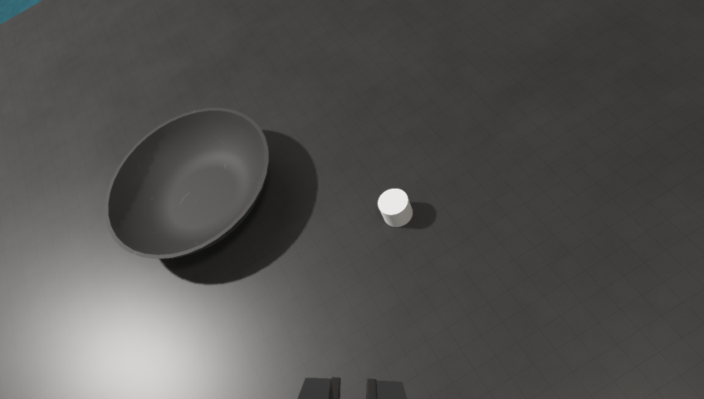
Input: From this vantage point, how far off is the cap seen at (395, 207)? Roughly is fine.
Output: 40 centimeters
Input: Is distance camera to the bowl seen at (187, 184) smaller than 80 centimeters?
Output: yep
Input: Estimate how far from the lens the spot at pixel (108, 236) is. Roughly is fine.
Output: 49 centimeters
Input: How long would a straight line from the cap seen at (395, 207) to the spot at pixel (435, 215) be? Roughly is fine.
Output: 3 centimeters
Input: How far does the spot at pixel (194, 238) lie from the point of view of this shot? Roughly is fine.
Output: 46 centimeters
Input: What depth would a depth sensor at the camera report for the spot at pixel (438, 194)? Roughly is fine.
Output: 42 centimeters
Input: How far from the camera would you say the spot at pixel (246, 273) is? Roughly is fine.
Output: 43 centimeters
